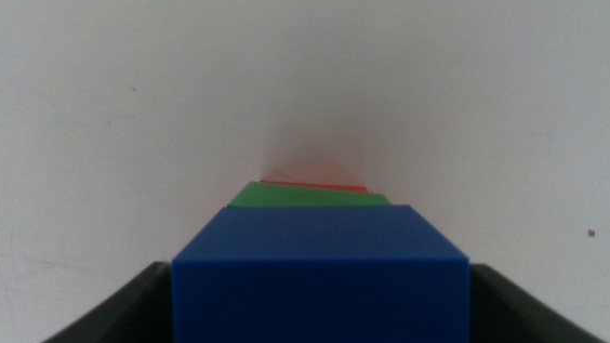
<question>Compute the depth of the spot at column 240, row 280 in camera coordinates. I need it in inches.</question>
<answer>3.7</answer>
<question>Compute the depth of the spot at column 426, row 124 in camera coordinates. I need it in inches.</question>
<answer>9.0</answer>
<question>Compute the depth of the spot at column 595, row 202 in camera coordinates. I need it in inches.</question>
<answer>9.2</answer>
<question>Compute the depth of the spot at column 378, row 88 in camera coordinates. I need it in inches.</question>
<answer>8.9</answer>
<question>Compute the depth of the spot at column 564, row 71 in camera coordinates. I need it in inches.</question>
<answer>9.0</answer>
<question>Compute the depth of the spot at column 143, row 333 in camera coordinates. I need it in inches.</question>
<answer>3.7</answer>
